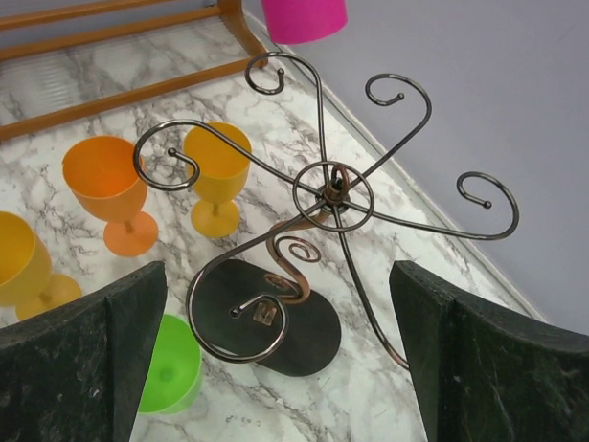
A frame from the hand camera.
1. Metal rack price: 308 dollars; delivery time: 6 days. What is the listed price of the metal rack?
The metal rack is listed at 308 dollars.
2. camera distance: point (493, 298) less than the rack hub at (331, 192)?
No.
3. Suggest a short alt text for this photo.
Curled metal rack beside colourful plastic goblets
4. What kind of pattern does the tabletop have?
Grey marble-like veining on white
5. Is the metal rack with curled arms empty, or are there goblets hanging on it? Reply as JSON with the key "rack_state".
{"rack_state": "empty"}
